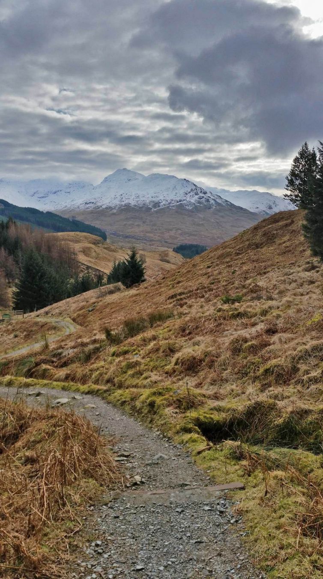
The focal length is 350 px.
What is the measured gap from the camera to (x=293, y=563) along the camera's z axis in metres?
4.55

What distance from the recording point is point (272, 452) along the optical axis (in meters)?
7.48

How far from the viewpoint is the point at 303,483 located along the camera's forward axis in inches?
241

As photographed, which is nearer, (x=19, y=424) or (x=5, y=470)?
(x=5, y=470)

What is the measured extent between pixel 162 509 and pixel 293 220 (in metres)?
42.9

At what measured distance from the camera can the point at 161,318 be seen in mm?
22172

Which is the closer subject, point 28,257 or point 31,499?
point 31,499

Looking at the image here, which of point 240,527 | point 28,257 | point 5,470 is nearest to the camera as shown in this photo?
point 240,527

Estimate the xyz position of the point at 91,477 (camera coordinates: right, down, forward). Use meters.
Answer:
(-1.42, 3.82, 7.02)

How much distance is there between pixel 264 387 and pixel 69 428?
560 centimetres

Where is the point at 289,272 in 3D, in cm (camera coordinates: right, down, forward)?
(904, -117, 2442)

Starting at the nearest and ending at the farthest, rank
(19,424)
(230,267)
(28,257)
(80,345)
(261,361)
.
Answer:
(19,424), (261,361), (80,345), (230,267), (28,257)

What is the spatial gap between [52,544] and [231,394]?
21.8 ft

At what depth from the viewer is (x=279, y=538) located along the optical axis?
16.4ft

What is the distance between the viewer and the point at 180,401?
1073 cm

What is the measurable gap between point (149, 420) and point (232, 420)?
2.66 m

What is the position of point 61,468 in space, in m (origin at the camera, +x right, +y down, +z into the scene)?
(-1.93, 3.47, 6.68)

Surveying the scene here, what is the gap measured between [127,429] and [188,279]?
27041mm

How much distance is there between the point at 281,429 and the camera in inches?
326

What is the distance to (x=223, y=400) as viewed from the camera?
410 inches

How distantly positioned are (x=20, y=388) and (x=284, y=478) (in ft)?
45.2

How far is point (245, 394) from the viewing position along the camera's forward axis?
1006 cm

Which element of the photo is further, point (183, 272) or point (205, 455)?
point (183, 272)
